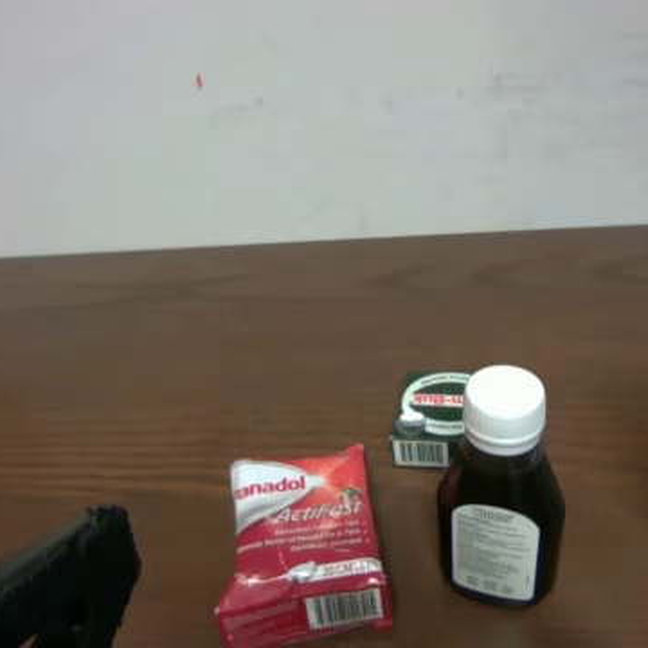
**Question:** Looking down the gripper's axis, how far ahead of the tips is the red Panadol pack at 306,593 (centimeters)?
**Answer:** Approximately 9.4 centimeters

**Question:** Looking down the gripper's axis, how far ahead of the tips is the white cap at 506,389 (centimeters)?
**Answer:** Approximately 11.1 centimeters

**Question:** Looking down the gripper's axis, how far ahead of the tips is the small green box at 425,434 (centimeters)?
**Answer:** Approximately 19.4 centimeters

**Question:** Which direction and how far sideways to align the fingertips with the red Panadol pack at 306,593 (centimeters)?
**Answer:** 3.6 centimeters left

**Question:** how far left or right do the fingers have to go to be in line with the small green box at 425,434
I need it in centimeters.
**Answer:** 1.6 centimeters right

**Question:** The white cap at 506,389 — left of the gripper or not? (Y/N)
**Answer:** N

